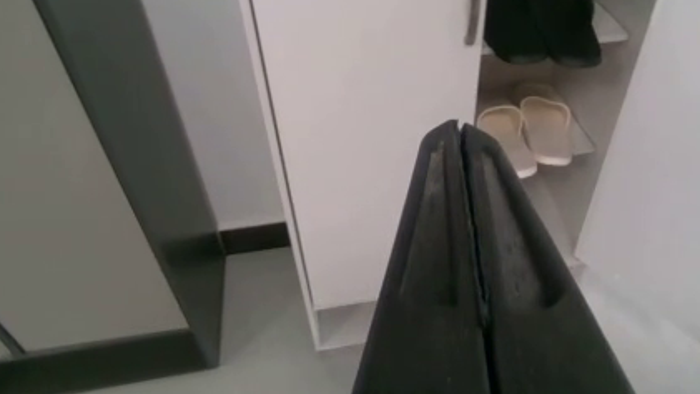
<question>From the camera, how far is the spot at pixel (491,122)?</question>
<answer>approx. 85 cm</answer>
<question>Which of the two, the cabinet @ (368,73) or the spot at pixel (216,22), is further from the camera?</question>
<answer>the spot at pixel (216,22)</answer>
<question>Could you estimate how far the spot at pixel (233,265) is from the camera?</question>
<answer>approx. 113 cm</answer>
